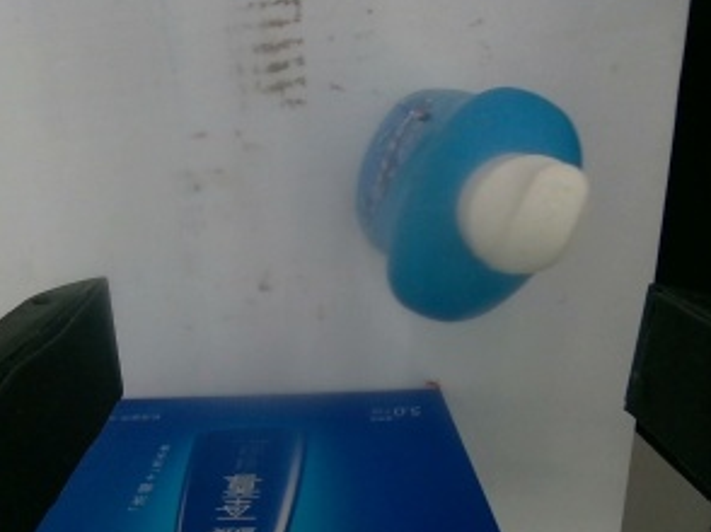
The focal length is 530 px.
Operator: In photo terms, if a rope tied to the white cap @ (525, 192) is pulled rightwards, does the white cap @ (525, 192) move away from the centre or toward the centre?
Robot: Away from the centre
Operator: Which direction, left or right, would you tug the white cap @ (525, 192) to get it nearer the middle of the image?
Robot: Left
